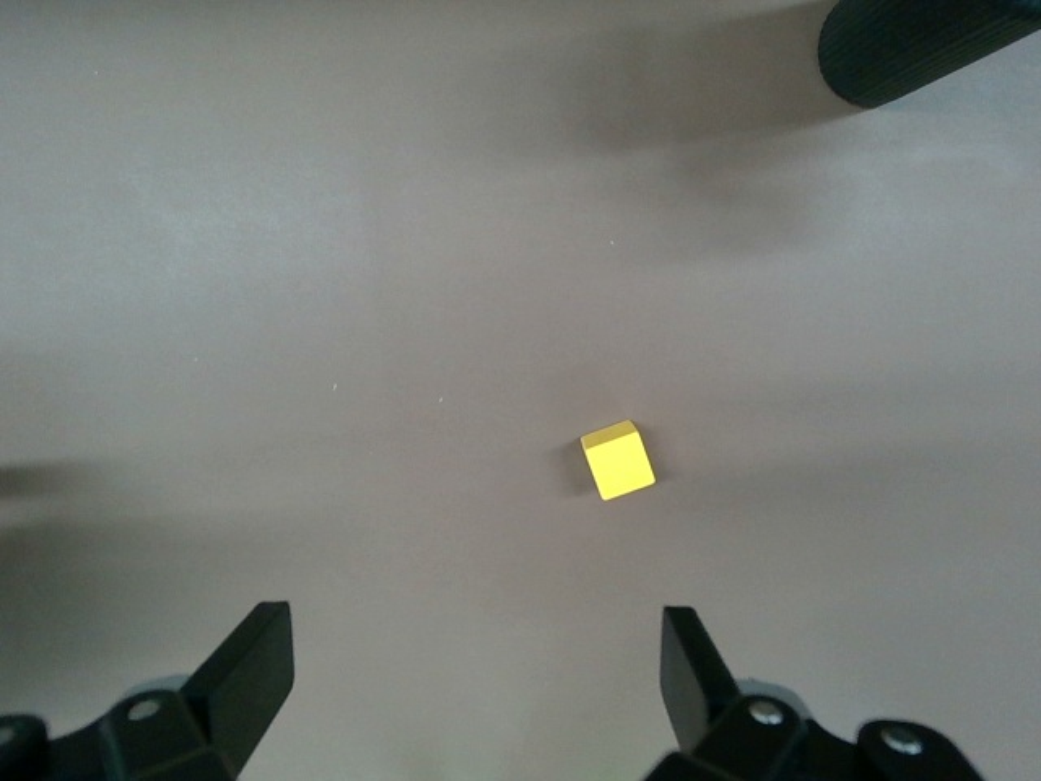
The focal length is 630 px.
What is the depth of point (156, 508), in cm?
60.4
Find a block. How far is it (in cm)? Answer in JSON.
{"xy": [618, 461], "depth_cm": 54.7}
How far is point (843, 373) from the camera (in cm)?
57.4
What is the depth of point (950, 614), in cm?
61.3
